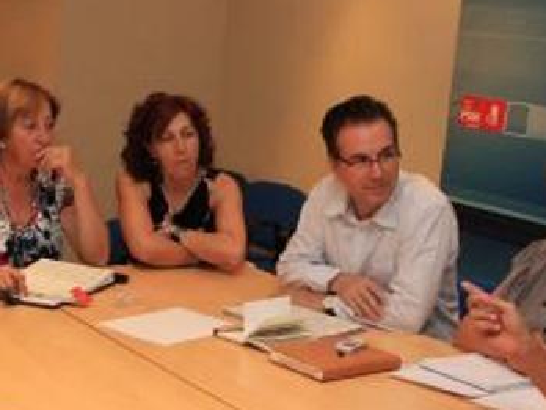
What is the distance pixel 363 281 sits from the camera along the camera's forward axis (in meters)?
3.05

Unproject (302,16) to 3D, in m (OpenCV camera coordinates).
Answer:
(0.16, -1.01, 5.61)

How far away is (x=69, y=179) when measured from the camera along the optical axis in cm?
342

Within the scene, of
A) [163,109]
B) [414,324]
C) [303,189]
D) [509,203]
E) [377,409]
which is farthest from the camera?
[303,189]

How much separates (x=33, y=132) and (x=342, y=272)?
3.37 feet

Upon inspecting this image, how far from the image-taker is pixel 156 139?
3.51m

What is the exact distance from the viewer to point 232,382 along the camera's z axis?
2323mm

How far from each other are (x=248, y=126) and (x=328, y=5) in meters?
0.97

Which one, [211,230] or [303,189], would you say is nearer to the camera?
[211,230]

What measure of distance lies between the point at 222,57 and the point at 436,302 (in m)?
3.50

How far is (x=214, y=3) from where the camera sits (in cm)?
622

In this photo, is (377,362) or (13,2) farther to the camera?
(13,2)

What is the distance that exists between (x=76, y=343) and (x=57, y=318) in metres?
0.24

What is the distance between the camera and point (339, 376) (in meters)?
2.39

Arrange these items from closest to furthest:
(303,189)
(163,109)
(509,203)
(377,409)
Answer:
(377,409), (163,109), (509,203), (303,189)

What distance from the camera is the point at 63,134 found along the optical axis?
19.3 feet

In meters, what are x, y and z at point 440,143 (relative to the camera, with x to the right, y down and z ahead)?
(0.77, -0.28, 4.70)

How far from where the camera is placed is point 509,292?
9.19 feet

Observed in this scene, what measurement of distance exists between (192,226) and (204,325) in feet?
2.93

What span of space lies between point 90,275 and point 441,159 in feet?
6.83

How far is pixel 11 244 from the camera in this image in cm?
328

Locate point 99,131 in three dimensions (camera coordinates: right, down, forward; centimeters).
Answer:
(-97, -41, 600)
